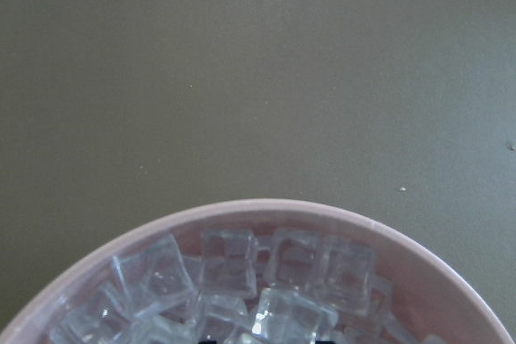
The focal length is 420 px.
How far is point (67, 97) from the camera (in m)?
0.228
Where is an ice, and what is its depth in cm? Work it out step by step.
Pixel: (229, 249)
Edge pixels: (228, 293), (229, 229)
Size in pixels = √((229 - 228)² + (293 - 229)²) = 64 px
Physical size ≈ 2.5 cm
Depth = focal length × physical size / size in pixels = 420 × 2.5 / 64 = 16.4 cm
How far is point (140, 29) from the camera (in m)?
0.240
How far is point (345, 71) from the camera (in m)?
0.255
